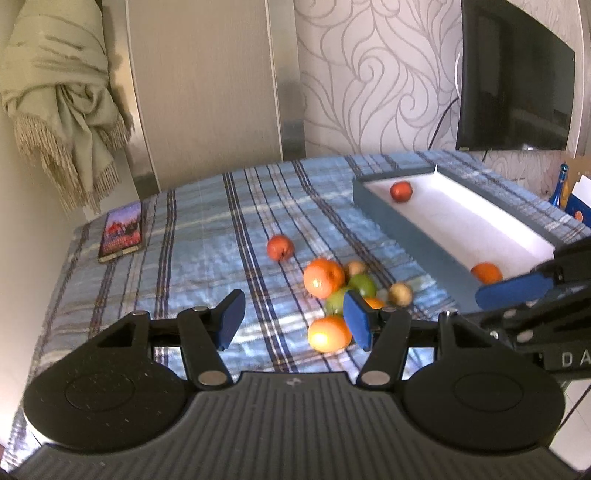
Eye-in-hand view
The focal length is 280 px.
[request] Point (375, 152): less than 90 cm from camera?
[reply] Yes
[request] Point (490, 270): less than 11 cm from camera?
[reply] No
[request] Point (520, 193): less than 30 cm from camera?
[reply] No
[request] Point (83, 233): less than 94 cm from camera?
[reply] Yes
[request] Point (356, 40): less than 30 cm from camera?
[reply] No
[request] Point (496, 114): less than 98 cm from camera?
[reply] Yes
